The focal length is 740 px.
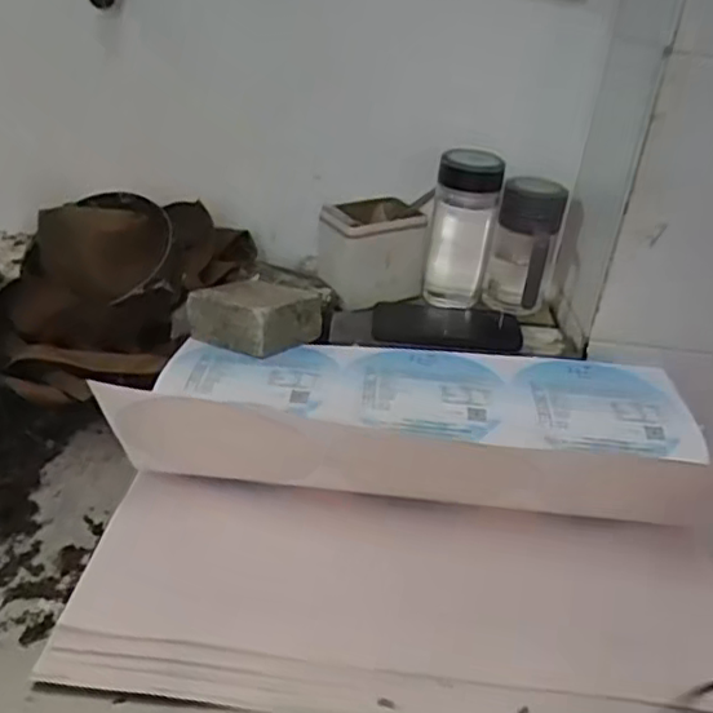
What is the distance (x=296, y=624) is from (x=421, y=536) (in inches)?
5.78

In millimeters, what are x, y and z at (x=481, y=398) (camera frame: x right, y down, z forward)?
(115, 39, 688)

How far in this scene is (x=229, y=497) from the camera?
2.035ft

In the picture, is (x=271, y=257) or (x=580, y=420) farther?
(x=271, y=257)

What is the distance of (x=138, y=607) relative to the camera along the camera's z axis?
1.679 feet

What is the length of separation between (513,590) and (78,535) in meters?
0.354

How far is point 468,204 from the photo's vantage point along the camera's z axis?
0.876 meters

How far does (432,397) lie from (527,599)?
19.5 centimetres

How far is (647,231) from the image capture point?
30.68 inches

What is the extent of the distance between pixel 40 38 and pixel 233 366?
43.3 centimetres

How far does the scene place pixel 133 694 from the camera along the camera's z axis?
47.0cm

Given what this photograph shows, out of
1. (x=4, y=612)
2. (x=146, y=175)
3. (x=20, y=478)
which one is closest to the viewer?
(x=4, y=612)

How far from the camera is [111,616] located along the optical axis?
1.651 ft

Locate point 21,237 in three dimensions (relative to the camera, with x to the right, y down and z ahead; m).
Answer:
(-0.429, -0.153, 0.951)

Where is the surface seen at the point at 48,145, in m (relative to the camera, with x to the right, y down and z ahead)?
(-0.372, -0.255, 0.897)

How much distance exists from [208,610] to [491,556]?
23.8cm

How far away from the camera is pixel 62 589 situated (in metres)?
0.542

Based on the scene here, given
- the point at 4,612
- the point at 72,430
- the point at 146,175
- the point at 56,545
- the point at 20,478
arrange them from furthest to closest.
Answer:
the point at 146,175 → the point at 72,430 → the point at 20,478 → the point at 56,545 → the point at 4,612

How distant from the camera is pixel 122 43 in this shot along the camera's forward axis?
830 millimetres

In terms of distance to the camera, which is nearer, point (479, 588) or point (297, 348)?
point (479, 588)

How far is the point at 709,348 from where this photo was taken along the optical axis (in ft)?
2.715

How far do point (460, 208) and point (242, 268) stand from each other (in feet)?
0.905

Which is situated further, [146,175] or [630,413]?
[146,175]
